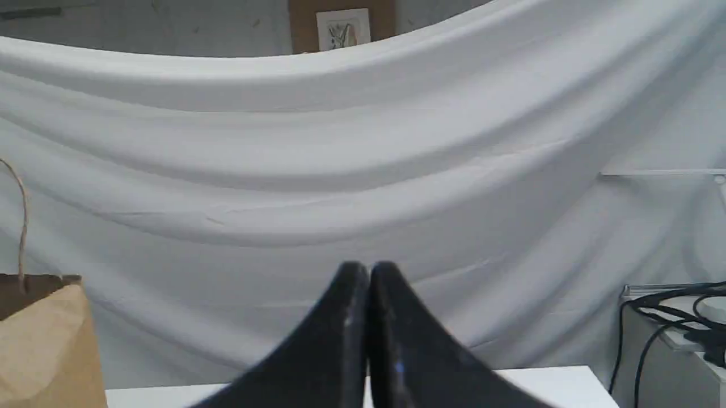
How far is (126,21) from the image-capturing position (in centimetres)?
345.0

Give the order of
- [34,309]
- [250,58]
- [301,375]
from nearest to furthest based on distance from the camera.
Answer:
[301,375] → [34,309] → [250,58]

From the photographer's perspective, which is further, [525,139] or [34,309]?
[525,139]

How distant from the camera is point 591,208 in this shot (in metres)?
1.176

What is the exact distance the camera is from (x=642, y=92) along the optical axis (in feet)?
3.554

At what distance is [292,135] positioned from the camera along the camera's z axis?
1071 millimetres

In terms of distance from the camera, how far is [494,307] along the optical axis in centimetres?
120.5

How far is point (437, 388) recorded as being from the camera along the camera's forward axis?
65 millimetres

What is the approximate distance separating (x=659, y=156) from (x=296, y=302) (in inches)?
34.12

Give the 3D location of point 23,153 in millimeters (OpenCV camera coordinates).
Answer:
(-692, -39, 1045)

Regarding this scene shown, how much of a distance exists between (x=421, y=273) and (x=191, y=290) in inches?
19.97

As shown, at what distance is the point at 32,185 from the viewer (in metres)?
1.053

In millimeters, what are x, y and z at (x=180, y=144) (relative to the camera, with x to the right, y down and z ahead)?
(-384, -59, 1059)

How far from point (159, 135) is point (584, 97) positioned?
874 millimetres

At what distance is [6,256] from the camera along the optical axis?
41.75 inches

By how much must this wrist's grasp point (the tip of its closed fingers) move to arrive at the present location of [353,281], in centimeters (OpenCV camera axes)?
(-0.3, -0.8, -1.7)

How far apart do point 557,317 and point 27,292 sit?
3.769ft

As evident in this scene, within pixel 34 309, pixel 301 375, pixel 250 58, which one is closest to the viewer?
pixel 301 375

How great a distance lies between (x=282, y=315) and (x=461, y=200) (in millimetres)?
474

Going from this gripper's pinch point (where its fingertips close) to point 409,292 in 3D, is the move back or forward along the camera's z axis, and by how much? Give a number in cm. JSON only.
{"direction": "back", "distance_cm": 2.4}

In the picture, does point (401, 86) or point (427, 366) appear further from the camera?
point (401, 86)

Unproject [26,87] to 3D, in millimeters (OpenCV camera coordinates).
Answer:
(-676, -170, 1029)

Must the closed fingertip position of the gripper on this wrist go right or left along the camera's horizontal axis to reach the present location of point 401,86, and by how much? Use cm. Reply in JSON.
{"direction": "right", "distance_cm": 7.0}

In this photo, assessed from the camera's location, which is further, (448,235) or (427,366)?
(448,235)

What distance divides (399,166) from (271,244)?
1.038 ft

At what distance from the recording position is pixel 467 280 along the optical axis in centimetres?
118.4

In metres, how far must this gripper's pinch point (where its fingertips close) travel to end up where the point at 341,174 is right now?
0.955
